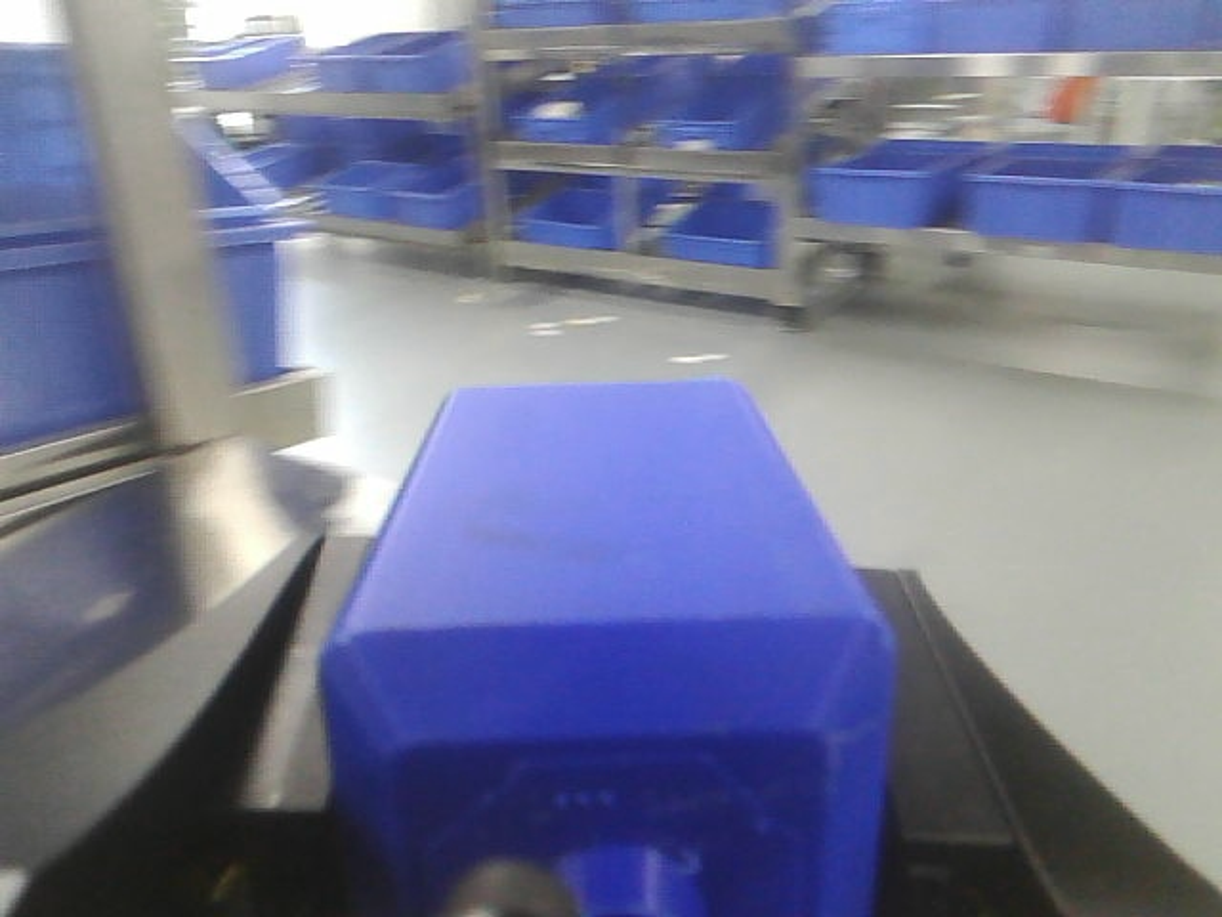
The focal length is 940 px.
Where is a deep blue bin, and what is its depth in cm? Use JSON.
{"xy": [604, 688], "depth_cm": 7.1}
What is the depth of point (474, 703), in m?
0.07
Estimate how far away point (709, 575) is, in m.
0.08
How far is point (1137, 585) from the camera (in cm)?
179.9
